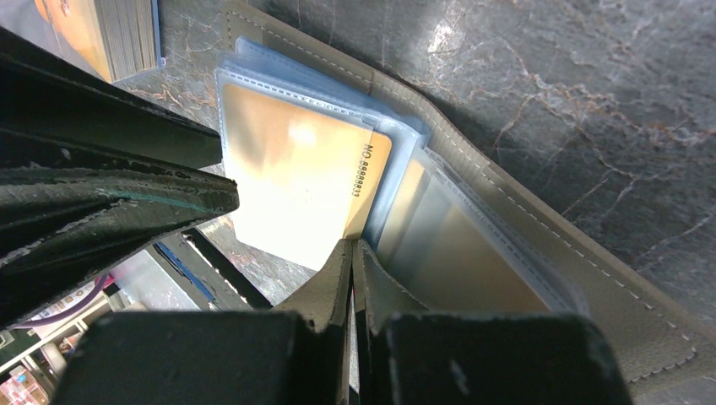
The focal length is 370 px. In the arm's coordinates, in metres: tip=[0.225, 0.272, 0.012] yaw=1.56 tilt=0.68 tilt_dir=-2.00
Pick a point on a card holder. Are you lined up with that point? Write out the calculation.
Card holder: at (662, 342)
Where the gripper would land if it went straight down: (362, 237)
Gap right in the picture ≈ 0.098 m
Gap up in the picture ≈ 0.018 m (measured parallel to the ground, though from here the point appears below the landing spot)
Picture right, in the arm's axes = (cos(yaw), sin(yaw)) = (cos(1.56), sin(1.56)) = (0.011, 1.000)
Picture up, in the arm's axes = (-sin(yaw), cos(yaw)) = (-1.000, 0.011)
Move = gap right × picture right + gap up × picture up = 0.098 × (0.011, 1.000) + 0.018 × (-1.000, 0.011) = (-0.017, 0.098) m
Target = tip + move = (0.225, 0.272) + (-0.017, 0.098) = (0.208, 0.370) m
Length of the move = √((-0.017)² + 0.098²) = 0.099 m
Lined up (within 0.02 m)? 0.099 ≥ 0.02, so no
